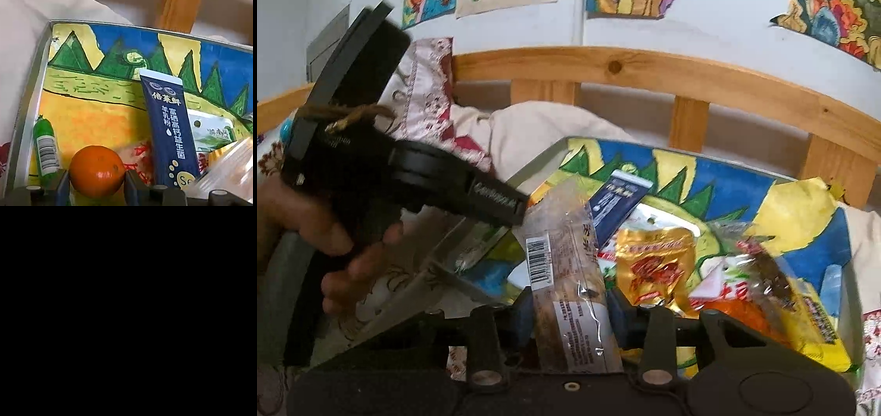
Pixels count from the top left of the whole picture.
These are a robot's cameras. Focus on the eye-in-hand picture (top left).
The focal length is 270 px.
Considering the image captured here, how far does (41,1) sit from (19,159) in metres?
0.17

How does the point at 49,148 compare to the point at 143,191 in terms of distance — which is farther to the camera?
the point at 49,148

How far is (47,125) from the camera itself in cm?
20.8

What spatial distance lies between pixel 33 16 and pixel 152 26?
0.506ft

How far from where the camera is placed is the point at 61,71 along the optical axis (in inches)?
10.44

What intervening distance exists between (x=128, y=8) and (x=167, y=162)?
214 mm

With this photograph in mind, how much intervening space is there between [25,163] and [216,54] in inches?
9.72

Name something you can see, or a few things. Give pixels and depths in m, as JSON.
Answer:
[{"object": "metal tray", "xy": [26, 105], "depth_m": 0.205}, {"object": "dark blue sachet", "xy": [170, 127], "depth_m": 0.209}, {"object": "white packet", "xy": [208, 127], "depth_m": 0.251}, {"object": "green tube", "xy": [45, 147], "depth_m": 0.188}]

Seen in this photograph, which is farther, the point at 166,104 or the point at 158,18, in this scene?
the point at 158,18

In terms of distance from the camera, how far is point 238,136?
10.33 inches

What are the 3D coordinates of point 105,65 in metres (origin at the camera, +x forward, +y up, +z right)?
(0.279, 0.039, -0.021)

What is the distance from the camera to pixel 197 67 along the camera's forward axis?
0.31 metres

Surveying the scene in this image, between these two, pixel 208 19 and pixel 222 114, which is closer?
pixel 222 114

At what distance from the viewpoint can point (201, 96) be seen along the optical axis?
288 millimetres

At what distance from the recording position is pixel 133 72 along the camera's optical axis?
0.28m

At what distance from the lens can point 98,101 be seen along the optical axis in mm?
251

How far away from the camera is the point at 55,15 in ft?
0.88

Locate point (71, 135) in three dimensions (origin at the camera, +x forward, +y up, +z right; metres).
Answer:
(0.221, -0.027, -0.046)
